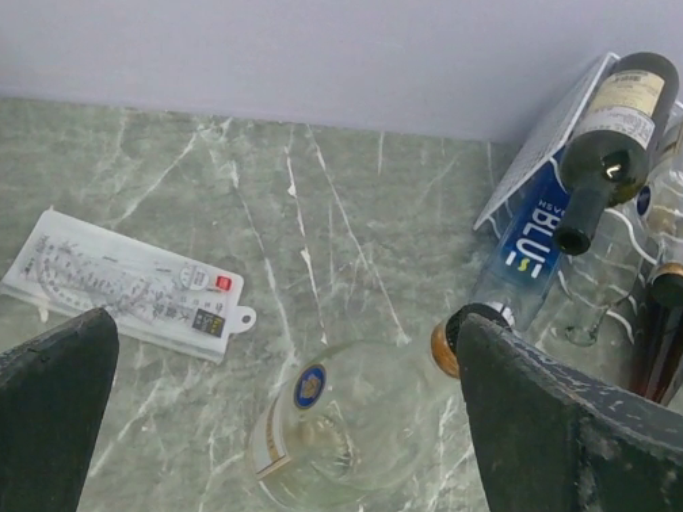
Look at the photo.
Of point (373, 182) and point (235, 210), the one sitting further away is point (373, 182).
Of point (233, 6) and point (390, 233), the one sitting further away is point (390, 233).
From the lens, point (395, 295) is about 0.563 metres away.
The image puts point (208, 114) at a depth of 0.587 metres.
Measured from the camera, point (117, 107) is 0.548 metres away.
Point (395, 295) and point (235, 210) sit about 0.171 metres from each other.
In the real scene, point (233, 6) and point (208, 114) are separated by 0.124 metres, point to point.
